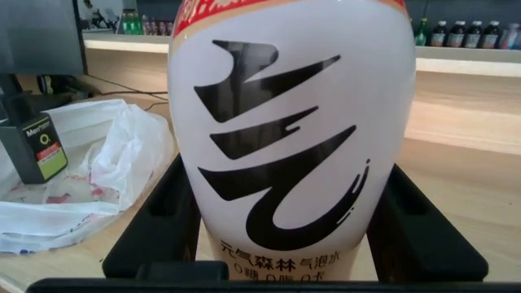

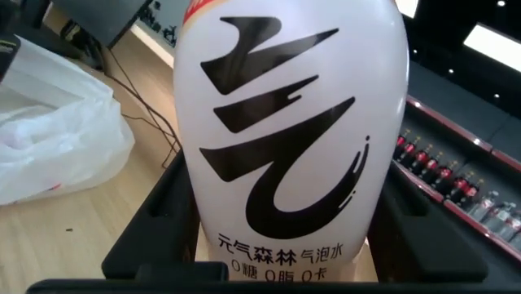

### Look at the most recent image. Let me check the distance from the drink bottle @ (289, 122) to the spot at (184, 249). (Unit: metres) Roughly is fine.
0.05

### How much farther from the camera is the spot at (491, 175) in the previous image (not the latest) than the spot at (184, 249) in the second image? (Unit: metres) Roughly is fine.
0.31

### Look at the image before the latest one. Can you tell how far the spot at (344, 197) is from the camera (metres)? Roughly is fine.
0.07

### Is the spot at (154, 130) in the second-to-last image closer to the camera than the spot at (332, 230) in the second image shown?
Nope.

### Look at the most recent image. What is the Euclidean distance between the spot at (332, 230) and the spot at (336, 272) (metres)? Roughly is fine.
0.02

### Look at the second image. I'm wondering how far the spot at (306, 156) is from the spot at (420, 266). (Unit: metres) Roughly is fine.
0.04

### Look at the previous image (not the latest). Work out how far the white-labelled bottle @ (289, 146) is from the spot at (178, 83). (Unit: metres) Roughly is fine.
0.03

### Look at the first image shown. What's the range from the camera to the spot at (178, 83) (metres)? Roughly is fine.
0.07

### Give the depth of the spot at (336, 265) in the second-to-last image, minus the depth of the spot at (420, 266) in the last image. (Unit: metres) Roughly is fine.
0.02

